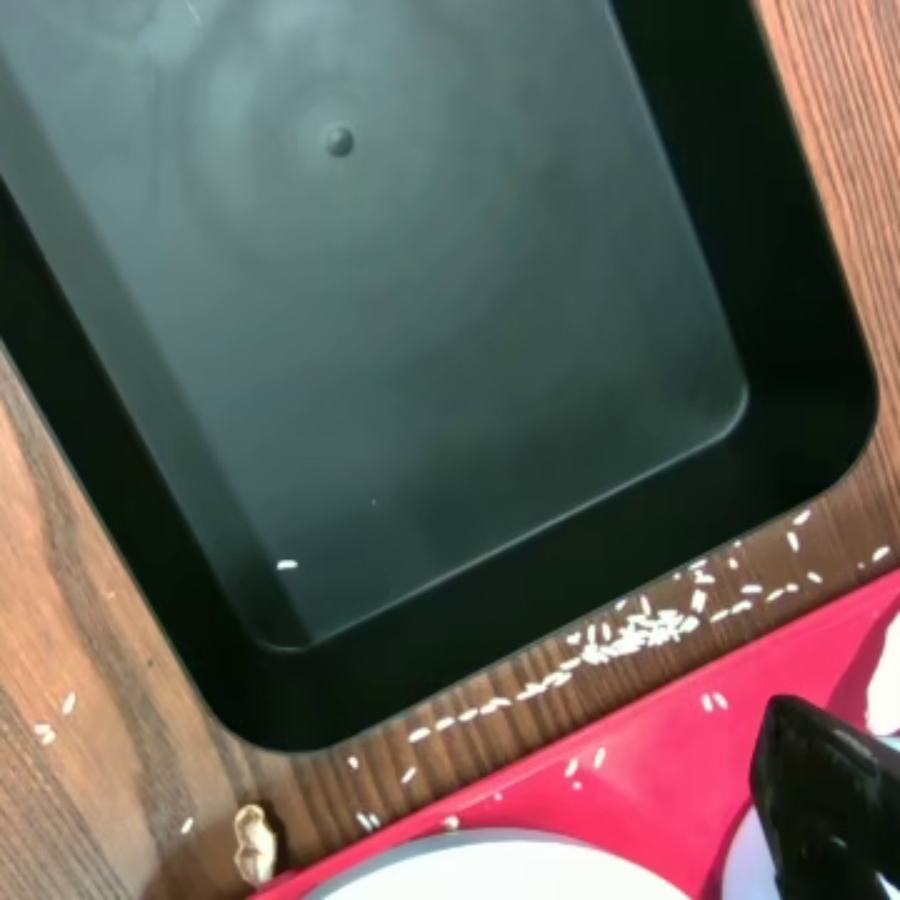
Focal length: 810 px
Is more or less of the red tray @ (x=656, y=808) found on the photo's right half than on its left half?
More
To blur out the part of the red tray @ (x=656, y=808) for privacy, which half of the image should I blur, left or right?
Right
